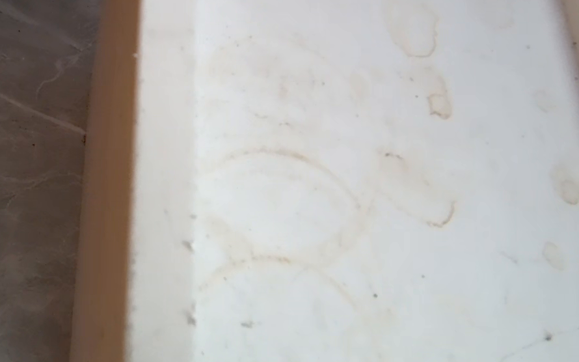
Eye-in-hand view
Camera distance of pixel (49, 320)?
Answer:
11.7 inches.
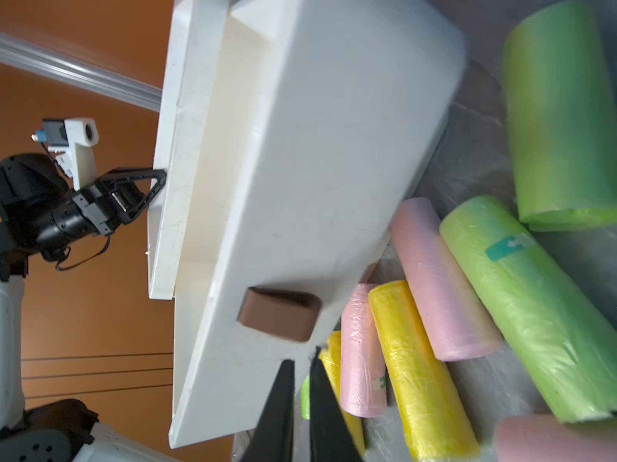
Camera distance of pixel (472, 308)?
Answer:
7.8 inches.
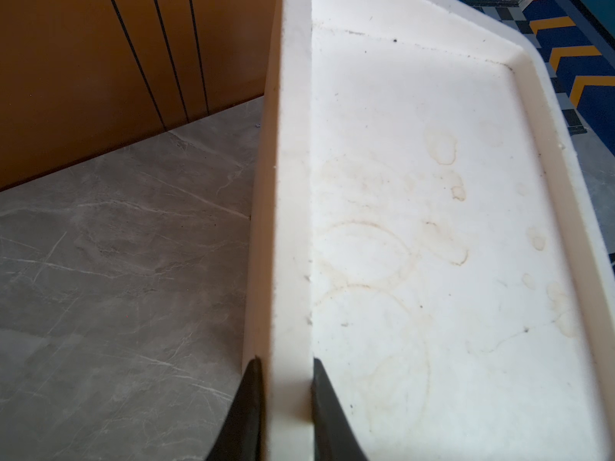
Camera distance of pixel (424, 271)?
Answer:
5.2 inches.
